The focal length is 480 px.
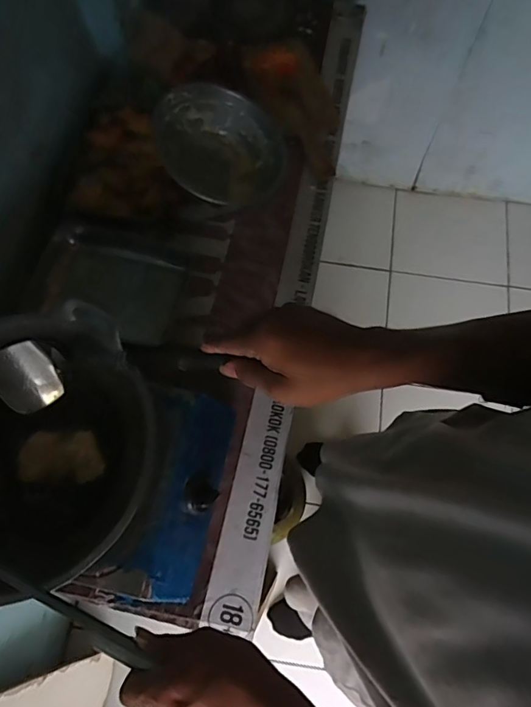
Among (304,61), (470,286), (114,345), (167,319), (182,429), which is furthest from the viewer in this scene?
(470,286)

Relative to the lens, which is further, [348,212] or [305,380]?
[348,212]

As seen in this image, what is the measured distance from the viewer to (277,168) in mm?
955

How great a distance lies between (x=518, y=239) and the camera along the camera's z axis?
163.2 centimetres

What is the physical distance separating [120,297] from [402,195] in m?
1.25

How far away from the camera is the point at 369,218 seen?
1.74 meters

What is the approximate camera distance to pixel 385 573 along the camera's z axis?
38.2 centimetres

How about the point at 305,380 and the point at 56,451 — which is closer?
the point at 305,380

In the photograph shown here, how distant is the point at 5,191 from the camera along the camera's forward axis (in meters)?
0.88

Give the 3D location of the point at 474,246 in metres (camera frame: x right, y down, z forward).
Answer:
(0.707, -0.361, 1.636)

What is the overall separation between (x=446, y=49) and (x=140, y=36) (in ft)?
2.62

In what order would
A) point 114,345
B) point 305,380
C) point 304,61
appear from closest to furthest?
point 305,380
point 114,345
point 304,61

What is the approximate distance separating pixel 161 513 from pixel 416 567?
0.40m

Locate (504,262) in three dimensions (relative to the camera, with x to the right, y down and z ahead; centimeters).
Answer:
(79.7, -30.4, 161.4)

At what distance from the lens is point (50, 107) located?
0.96 metres

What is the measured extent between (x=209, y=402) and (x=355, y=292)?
1067 mm

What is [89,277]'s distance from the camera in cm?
85.1

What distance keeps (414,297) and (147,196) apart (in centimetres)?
104.0

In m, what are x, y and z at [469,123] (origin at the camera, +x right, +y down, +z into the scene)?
(0.623, -0.703, 1.477)

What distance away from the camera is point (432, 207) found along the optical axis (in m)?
1.71

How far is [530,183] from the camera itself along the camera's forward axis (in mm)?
1600

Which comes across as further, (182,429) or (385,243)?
(385,243)

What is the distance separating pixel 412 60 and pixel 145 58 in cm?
74.7
